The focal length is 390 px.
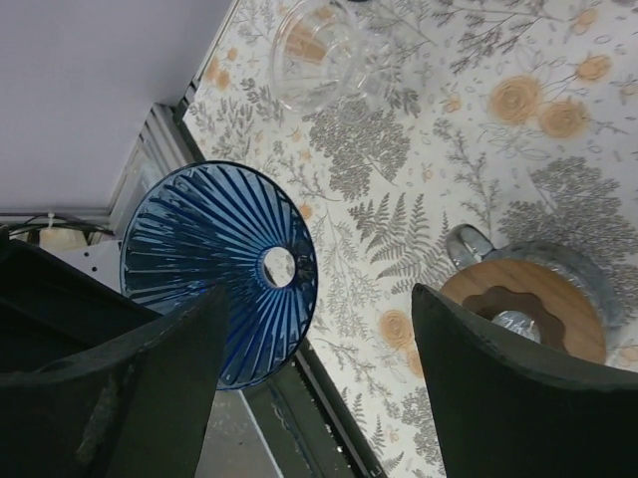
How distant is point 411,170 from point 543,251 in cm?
14.6

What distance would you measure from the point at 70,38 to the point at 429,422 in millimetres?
669

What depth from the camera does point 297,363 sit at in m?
0.502

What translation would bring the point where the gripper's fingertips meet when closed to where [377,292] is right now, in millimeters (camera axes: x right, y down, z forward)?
(60, 33, 266)

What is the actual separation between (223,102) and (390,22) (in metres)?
0.275

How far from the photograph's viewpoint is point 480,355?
8.4cm

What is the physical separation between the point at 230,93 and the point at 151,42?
173mm

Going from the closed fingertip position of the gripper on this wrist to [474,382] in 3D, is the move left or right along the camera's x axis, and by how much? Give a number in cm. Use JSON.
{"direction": "right", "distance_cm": 3.6}

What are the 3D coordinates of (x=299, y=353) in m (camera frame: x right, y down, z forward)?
(-0.030, 0.141, 0.501)

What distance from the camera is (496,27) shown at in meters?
0.326

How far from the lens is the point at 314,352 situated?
481 millimetres

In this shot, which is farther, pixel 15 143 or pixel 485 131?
pixel 15 143

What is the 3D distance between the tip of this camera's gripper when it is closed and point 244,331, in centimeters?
4.7

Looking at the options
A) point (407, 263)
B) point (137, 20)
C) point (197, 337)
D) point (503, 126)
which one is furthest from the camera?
point (137, 20)

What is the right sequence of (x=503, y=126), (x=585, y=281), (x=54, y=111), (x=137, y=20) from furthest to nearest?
(x=54, y=111)
(x=137, y=20)
(x=503, y=126)
(x=585, y=281)

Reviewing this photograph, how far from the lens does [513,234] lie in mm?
327

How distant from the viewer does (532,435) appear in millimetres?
64

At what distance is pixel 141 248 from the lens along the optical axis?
182 millimetres

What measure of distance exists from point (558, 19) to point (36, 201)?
33.16 inches

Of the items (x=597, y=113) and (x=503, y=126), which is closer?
(x=597, y=113)

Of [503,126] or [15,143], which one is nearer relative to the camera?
[503,126]

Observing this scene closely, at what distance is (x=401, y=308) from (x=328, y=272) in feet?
0.326

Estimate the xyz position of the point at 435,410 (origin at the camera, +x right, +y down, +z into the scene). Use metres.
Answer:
(0.035, 0.052, 0.121)

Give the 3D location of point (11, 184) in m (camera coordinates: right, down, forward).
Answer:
(-0.541, -0.102, 0.671)

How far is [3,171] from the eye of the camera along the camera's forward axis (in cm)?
64.3

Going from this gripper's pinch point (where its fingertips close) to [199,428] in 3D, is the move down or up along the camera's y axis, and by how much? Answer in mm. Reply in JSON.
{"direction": "down", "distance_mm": 35}

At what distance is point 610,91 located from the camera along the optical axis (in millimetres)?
281
